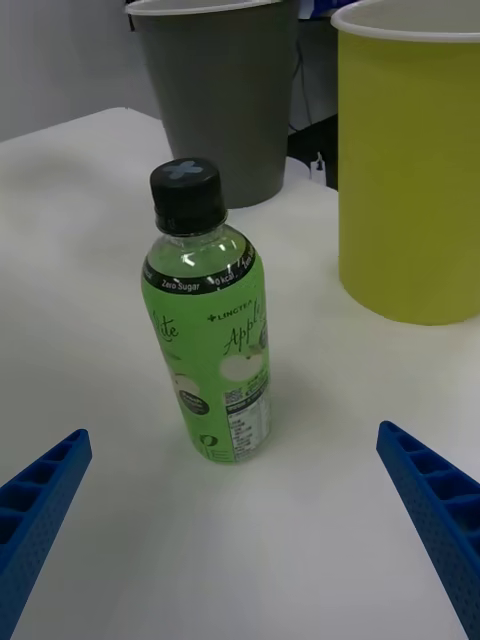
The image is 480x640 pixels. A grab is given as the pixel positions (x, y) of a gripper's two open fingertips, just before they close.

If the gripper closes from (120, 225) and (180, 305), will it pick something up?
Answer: No

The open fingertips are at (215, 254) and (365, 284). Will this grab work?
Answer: No

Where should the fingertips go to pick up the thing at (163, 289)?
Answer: [[145, 219], [258, 246]]

